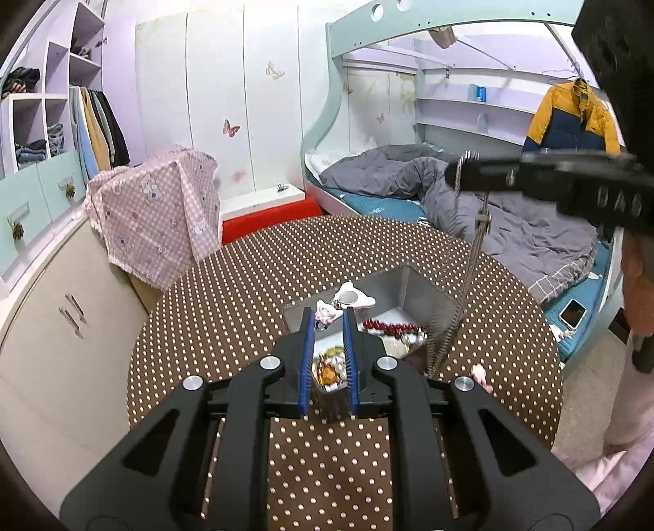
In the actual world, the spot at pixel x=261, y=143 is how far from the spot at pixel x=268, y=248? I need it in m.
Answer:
Around 1.431 meters.
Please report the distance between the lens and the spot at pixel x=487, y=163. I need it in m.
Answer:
Depth: 0.098 meters.
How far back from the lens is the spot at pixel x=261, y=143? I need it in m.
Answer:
Approximately 1.597 meters.
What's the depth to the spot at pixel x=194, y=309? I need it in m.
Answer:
Estimated at 0.311 meters.
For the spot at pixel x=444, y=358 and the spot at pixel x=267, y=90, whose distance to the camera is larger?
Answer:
The spot at pixel x=267, y=90 is further away.
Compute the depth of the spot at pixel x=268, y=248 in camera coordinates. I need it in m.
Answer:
It's about 0.433 meters away.
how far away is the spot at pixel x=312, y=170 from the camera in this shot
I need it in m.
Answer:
I'd say 1.689 meters.
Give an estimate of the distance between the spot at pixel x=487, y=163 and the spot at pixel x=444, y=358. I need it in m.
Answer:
About 0.204 meters.
